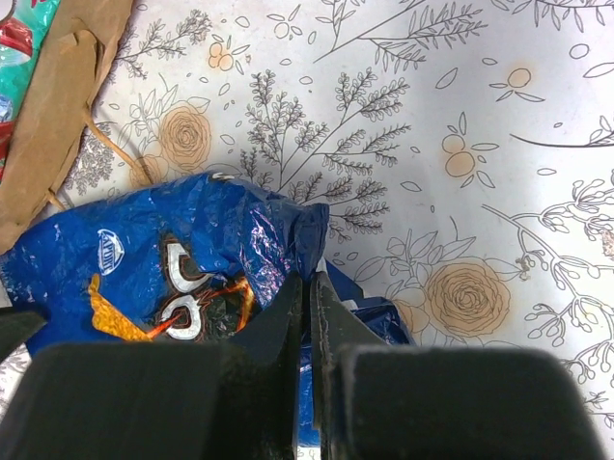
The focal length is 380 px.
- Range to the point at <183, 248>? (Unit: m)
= 0.194
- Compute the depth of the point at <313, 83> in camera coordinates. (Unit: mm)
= 194
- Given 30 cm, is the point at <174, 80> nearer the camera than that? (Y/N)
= Y
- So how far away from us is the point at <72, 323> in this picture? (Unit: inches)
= 10.6
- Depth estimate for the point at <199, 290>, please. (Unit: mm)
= 190
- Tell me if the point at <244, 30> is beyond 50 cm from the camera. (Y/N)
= N
